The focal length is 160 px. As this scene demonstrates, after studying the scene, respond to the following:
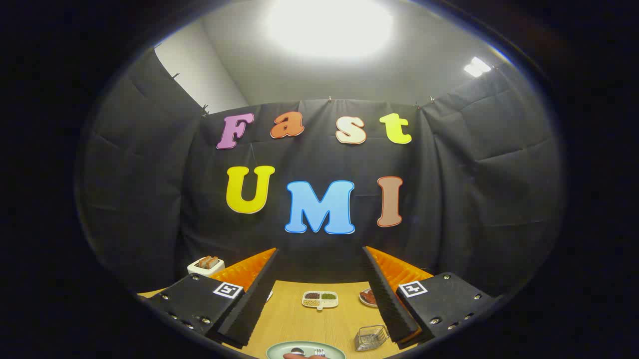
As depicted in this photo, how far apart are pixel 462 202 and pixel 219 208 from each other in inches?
53.16

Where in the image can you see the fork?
(320, 352)

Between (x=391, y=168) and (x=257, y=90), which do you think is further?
(x=257, y=90)

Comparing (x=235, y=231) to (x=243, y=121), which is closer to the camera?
(x=235, y=231)

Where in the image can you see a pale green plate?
(278, 350)

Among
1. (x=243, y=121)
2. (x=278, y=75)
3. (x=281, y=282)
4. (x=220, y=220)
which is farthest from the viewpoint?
(x=278, y=75)

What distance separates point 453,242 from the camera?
2.091 ft

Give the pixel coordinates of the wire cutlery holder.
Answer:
(371, 338)

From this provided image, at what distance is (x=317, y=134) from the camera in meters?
0.854

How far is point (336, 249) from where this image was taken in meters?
0.739

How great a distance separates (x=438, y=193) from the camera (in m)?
0.737

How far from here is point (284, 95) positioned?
1402 mm

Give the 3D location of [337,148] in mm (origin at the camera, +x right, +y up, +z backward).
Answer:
(76, 224, -836)

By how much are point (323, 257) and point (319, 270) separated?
9.1 centimetres

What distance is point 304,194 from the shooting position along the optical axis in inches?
31.09

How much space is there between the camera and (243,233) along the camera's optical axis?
767 millimetres

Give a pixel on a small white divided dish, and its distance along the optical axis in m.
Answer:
(320, 299), 0.515 m

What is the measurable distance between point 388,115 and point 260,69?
122.9 centimetres

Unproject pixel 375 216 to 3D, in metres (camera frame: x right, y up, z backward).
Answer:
(0.256, -0.170, -0.766)

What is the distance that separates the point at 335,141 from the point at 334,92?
2.967 feet

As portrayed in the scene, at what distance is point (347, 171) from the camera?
0.811 meters

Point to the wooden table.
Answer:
[320,324]
